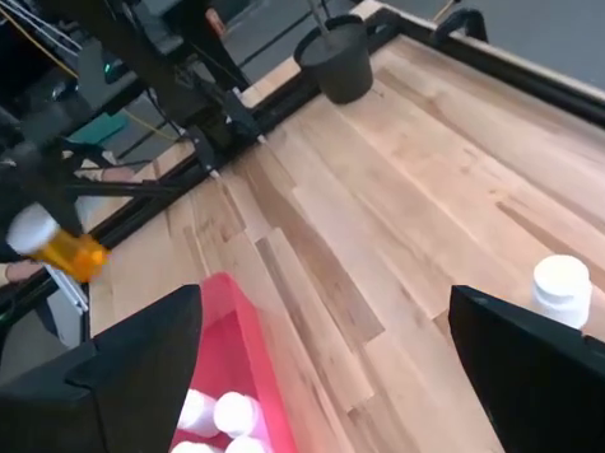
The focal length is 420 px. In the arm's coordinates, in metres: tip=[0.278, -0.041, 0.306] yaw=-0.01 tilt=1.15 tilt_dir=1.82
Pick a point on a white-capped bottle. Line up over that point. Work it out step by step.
White-capped bottle: at (561, 293)
Going straight down, the gripper lands: below the picture
Offset right in the picture ~ 0.082 m
Offset up in the picture ~ 0.111 m
Picture right, in the arm's axes = (cos(yaw), sin(yaw)) = (cos(-0.01), sin(-0.01)) = (1.000, -0.010)
Picture up, in the arm's axes = (-sin(yaw), cos(yaw)) = (0.010, 1.000)
Move = offset right * picture right + offset up * picture up = 0.082 * (1.000, -0.010) + 0.111 * (0.010, 1.000) = (0.083, 0.110) m
Goal = tip + move = (0.278, -0.041) + (0.083, 0.110) = (0.361, 0.069) m
Length of the move = sqrt(0.083**2 + 0.110**2) = 0.138 m
Lined up before the move (within 0.02 m)? 0.138 >= 0.02, so no
